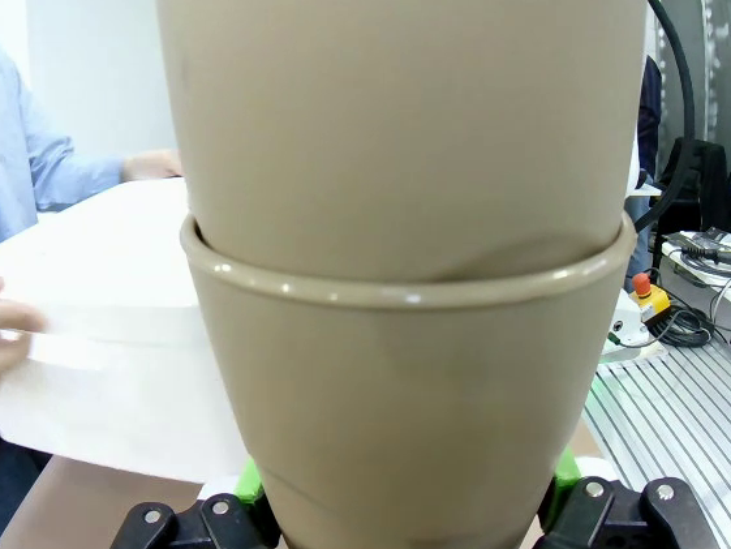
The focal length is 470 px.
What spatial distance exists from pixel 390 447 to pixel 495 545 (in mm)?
45

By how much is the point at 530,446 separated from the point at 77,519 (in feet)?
1.54

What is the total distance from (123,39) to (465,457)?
9.097 ft

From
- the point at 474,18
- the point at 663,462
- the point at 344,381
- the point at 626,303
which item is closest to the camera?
the point at 474,18

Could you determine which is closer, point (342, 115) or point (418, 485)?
point (342, 115)

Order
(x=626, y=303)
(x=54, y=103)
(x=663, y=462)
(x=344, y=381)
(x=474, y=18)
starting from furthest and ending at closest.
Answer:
(x=54, y=103) > (x=626, y=303) > (x=663, y=462) > (x=344, y=381) > (x=474, y=18)

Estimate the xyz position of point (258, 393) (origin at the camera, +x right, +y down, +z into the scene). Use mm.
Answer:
(-18, 19, 75)

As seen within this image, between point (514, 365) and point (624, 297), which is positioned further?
point (624, 297)

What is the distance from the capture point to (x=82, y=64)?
1.79 m

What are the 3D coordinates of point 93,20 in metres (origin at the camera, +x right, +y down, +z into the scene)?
(-1.327, -1.255, 1.808)

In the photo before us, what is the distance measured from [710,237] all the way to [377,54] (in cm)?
131.1

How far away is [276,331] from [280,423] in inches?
0.77

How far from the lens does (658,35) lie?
2.91 m

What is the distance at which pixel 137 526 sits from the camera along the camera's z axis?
3.50 inches

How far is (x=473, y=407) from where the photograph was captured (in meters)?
0.07

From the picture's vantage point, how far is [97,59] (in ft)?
6.22

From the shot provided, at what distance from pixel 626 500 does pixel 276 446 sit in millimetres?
81

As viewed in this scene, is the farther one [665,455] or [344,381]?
[665,455]

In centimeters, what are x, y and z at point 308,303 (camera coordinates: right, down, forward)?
(-0.7, 0.4, 6.1)

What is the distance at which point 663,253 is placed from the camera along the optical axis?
1.01 metres

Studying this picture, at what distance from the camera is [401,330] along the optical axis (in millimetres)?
61

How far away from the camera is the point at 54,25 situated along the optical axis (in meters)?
1.52

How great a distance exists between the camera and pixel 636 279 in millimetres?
884
